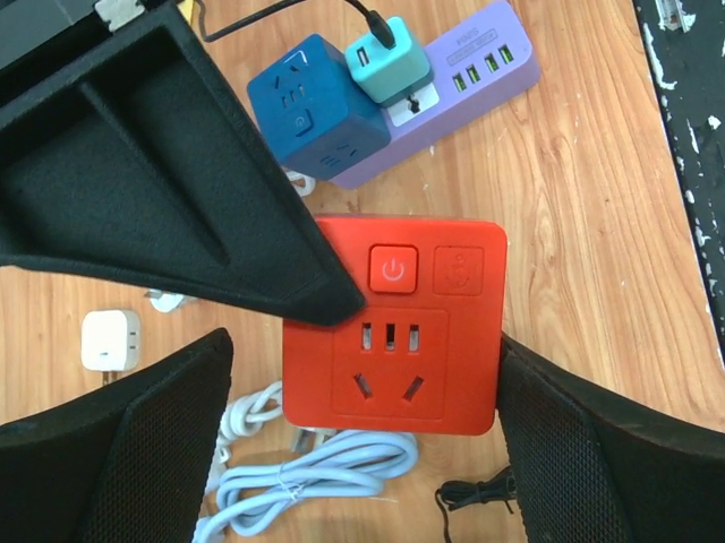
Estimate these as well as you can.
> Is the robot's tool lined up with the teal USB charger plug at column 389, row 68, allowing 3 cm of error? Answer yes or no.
Yes.
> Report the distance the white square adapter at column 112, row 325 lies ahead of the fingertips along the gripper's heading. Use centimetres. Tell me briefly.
Around 17.2 cm to go.
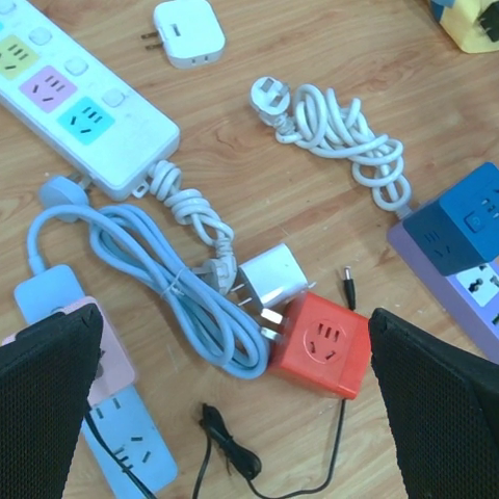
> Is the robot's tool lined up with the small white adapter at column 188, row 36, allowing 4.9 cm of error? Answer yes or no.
No.
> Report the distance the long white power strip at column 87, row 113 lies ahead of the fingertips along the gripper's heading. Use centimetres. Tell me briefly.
Around 23.6 cm to go.
